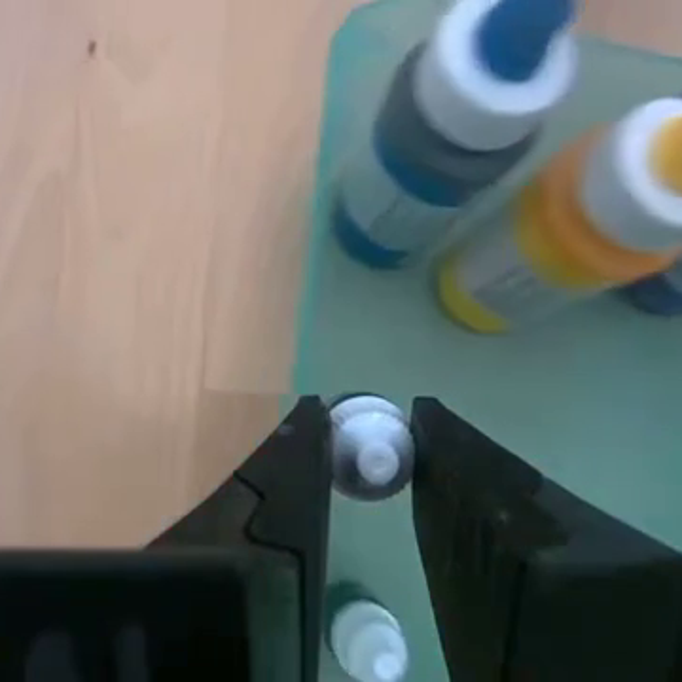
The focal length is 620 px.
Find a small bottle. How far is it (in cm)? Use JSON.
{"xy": [370, 434], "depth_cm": 9.6}
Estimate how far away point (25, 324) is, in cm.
19.0
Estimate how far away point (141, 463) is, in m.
0.187
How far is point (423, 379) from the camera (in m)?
0.204
